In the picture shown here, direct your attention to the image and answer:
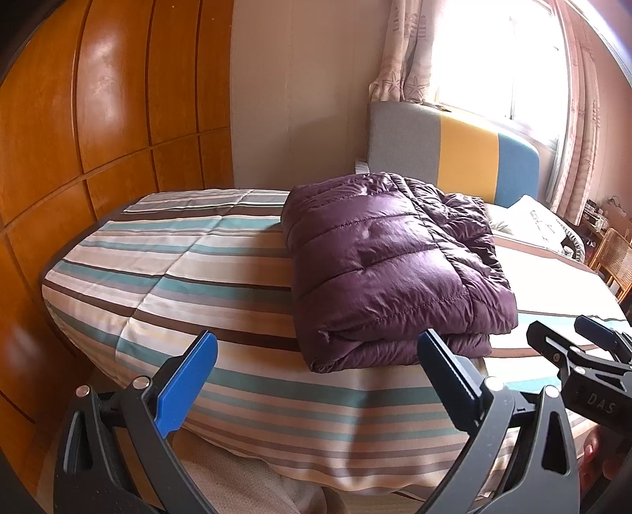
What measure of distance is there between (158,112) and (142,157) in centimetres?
24.2

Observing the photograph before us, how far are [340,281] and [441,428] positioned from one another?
0.561ft

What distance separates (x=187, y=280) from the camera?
349 millimetres

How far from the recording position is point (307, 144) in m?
1.405

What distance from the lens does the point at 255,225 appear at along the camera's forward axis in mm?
501

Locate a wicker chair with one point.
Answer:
(616, 257)

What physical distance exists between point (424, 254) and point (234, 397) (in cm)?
22.2

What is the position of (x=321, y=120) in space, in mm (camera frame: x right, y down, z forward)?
(30, -885, 1301)

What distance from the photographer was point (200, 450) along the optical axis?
156mm

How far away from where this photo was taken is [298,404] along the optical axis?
0.194 meters

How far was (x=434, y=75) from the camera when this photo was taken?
907 millimetres

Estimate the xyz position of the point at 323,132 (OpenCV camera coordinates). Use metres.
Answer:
(0.045, -0.818, 1.341)

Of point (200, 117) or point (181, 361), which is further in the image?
point (200, 117)

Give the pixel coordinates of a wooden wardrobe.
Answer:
(79, 138)

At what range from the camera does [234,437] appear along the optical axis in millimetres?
167

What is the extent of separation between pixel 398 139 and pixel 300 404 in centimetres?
117.1

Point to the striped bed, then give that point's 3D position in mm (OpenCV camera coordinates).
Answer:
[205, 277], at (-174, 19, 357)

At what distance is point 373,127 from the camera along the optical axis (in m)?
1.016

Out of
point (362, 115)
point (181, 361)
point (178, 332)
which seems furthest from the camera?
point (362, 115)

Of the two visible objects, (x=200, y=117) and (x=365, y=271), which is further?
(x=200, y=117)
